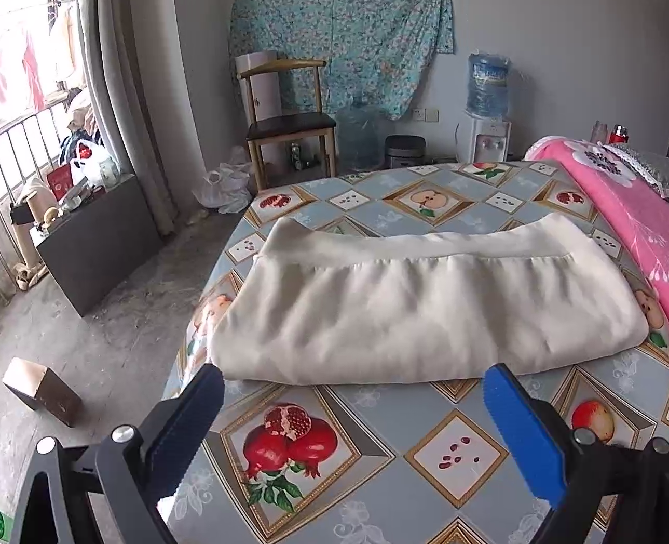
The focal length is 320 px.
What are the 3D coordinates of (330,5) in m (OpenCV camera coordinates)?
(-0.046, -1.586, 1.411)

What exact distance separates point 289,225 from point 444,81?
1782 millimetres

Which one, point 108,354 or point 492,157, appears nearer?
point 108,354

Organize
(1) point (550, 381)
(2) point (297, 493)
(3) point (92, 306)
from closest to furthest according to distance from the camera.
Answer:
(2) point (297, 493) < (1) point (550, 381) < (3) point (92, 306)

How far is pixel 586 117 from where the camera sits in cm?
150.7

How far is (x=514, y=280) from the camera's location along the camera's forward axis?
0.337 meters

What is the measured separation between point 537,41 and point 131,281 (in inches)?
103.87

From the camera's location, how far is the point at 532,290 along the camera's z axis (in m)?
0.329

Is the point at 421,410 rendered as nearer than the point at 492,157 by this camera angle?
Yes

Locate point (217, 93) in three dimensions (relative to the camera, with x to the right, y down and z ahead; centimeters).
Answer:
(-68.9, -103.0, 155.6)

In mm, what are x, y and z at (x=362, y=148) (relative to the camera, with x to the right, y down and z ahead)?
(162, -740, 1808)

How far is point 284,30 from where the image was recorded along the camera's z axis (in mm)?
1528

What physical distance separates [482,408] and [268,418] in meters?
0.206

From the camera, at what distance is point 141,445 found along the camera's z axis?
0.063 meters

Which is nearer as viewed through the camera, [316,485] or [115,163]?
[316,485]

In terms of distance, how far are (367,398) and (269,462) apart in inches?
4.42

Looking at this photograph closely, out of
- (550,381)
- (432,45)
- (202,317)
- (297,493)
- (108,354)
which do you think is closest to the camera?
(297,493)

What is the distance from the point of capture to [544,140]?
2.430 feet

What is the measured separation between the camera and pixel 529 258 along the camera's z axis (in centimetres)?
36.3

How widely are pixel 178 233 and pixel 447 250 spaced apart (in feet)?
4.889

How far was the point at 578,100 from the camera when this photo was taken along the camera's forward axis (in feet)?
4.760

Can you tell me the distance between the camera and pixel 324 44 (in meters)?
1.581

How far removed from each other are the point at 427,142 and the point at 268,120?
3.402 feet
